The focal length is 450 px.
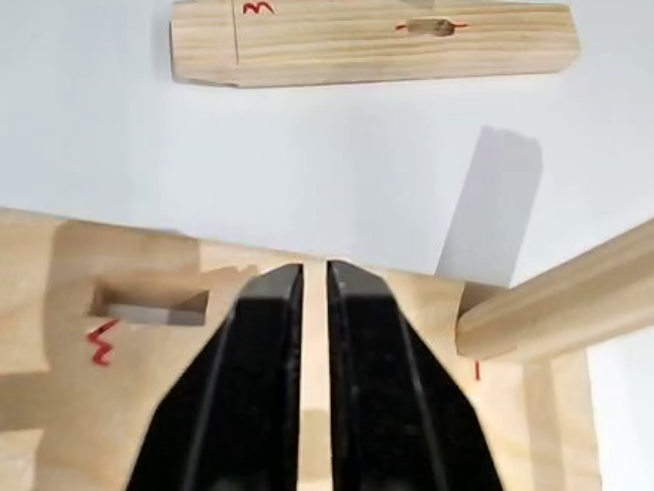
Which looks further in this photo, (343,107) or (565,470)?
(343,107)

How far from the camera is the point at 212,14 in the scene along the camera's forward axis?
0.199m

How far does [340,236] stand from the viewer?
206mm

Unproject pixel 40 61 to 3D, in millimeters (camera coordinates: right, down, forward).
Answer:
(-118, -76, 184)

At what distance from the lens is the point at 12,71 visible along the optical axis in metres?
0.179

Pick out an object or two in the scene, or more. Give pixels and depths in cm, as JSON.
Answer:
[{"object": "loose leg", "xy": [375, 37], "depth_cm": 22.2}]

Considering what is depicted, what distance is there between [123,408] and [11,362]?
0.121 feet

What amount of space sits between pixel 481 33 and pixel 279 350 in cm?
23.6

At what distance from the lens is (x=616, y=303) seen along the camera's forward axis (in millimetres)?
130

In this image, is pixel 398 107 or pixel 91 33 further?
pixel 398 107

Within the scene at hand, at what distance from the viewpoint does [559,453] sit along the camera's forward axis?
182 mm

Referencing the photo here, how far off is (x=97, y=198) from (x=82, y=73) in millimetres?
57

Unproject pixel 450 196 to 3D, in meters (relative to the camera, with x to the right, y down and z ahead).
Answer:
(0.063, -0.025, 0.233)

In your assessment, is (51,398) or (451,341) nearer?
(51,398)

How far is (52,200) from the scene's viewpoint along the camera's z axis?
0.557 feet

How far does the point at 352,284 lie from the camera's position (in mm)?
84

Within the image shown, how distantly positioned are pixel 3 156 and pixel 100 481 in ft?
0.404

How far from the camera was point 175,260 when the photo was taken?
0.163 metres
